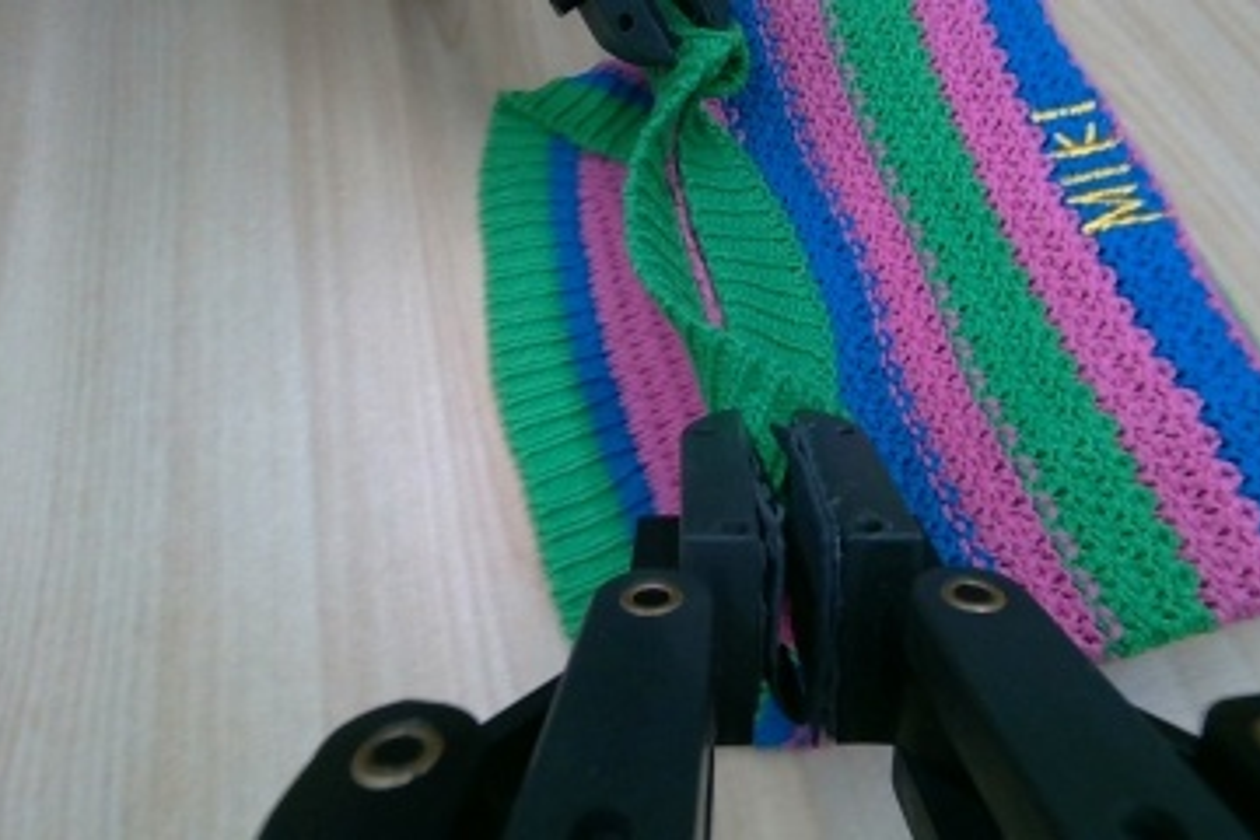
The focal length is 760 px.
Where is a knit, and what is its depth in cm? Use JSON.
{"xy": [838, 218], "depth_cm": 15.6}
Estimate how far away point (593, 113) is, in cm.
17.9
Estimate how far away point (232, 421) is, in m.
0.153
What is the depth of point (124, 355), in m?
0.160
